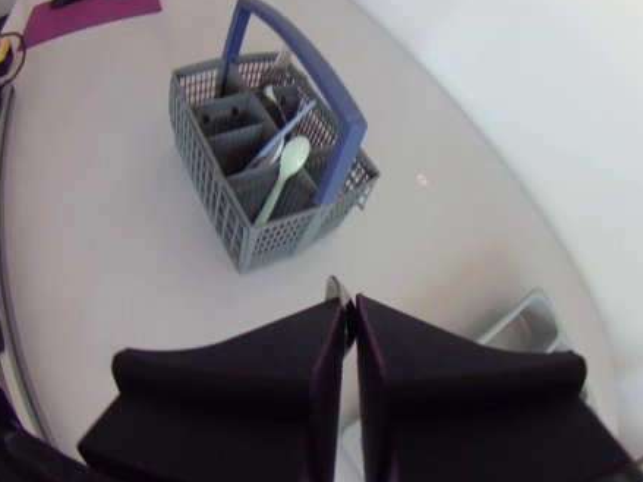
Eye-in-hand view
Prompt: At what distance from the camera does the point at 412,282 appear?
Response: Approximately 42.6 centimeters

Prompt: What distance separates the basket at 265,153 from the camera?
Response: Approximately 30.7 centimeters

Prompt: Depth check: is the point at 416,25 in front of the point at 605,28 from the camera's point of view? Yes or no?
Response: No

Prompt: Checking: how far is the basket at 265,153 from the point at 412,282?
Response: Approximately 25.1 centimeters

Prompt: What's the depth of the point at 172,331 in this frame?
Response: Approximately 31.2 centimeters

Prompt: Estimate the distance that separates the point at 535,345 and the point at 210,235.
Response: Approximately 48.5 centimeters

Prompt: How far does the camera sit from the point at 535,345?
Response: Approximately 41.8 centimeters

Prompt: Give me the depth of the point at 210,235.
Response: Approximately 37.2 centimeters

